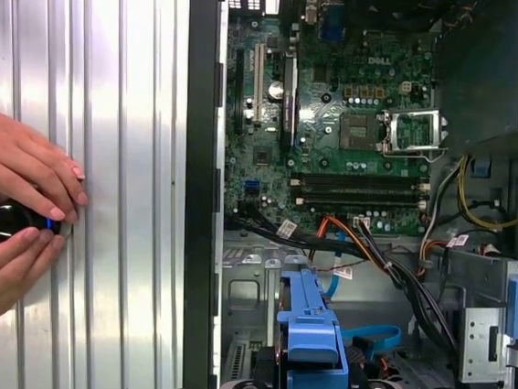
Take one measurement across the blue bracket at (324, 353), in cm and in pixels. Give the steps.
Actual span ≈ 2.1 cm
Opposite edges: (288, 357), (344, 352)
Span in pixels = √((344 − 288)² + (357 − 352)²) = 56 px
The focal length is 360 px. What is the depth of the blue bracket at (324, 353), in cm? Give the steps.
Depth = focal length × actual span / span in pixels = 360 × 2.1 / 56 = 13.5 cm
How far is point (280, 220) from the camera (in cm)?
41.6
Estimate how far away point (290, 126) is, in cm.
34.6
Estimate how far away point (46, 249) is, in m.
0.389
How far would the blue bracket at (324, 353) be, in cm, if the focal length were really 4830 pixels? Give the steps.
Depth = focal length × actual span / span in pixels = 4830 × 2.1 / 56 = 181.1 cm
